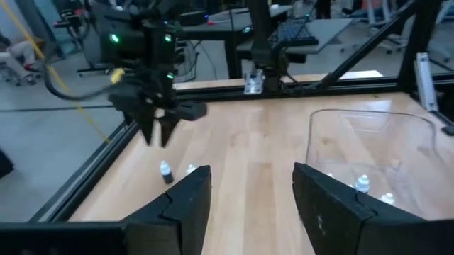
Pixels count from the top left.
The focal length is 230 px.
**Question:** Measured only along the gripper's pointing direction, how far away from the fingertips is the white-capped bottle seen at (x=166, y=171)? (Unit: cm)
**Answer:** 27.4 cm from the fingertips.

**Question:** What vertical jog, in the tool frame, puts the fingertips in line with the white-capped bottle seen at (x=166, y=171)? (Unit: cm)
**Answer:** Move 16.0 cm down.

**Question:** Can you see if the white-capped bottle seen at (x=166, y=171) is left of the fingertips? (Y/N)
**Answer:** Y

